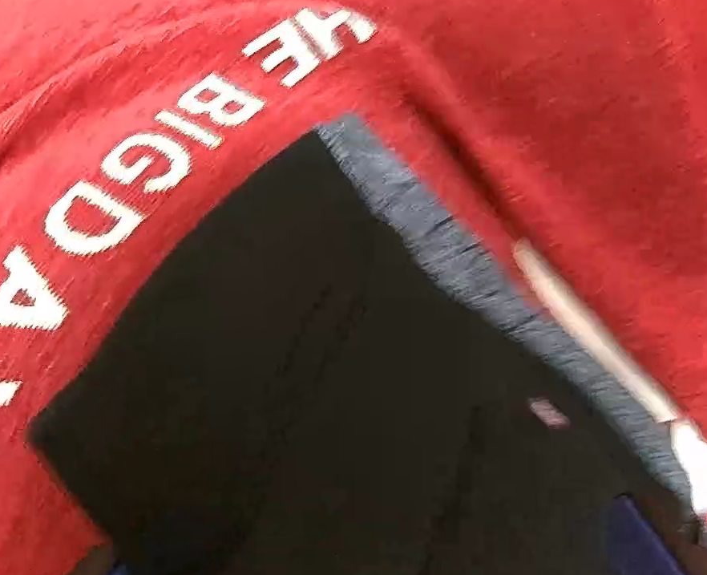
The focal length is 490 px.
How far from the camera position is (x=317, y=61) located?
0.231m

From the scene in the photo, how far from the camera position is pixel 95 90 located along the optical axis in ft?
0.584

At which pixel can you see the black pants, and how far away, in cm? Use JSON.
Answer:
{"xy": [364, 442], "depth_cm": 15.8}

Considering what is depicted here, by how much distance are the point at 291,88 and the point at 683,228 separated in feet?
0.727

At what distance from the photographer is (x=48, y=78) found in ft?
0.554

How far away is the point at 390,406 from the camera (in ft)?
0.554

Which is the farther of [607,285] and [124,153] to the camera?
[607,285]

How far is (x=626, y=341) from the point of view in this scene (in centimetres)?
28.0

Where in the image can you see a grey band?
(445, 235)

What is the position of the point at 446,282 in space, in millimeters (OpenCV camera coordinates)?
(38, -2, 203)

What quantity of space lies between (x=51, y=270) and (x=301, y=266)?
0.289ft

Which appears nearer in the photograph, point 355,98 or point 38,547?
point 38,547

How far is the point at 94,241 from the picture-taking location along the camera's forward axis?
158mm

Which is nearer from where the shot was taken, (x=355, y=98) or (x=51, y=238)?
(x=51, y=238)

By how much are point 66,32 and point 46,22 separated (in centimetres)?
1.3

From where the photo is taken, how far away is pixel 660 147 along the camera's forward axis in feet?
0.712

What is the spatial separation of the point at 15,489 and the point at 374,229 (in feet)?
0.519

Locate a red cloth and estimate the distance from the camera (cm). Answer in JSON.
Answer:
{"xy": [555, 39], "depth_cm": 21.5}

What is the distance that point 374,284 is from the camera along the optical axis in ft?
0.606

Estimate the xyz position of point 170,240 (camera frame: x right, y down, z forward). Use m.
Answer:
(-0.066, -0.018, 0.171)
